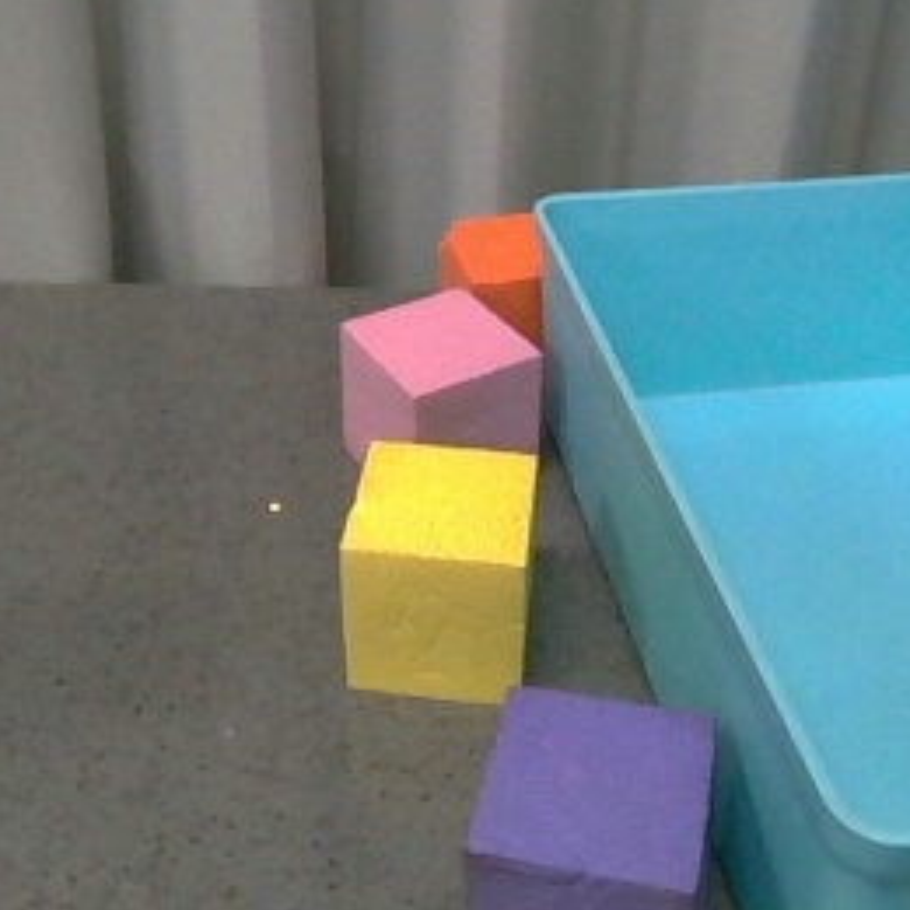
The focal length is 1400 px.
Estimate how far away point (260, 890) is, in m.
0.403
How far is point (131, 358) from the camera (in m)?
0.657
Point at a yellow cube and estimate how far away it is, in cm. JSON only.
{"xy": [435, 551], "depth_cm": 43.7}
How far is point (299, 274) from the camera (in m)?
0.729
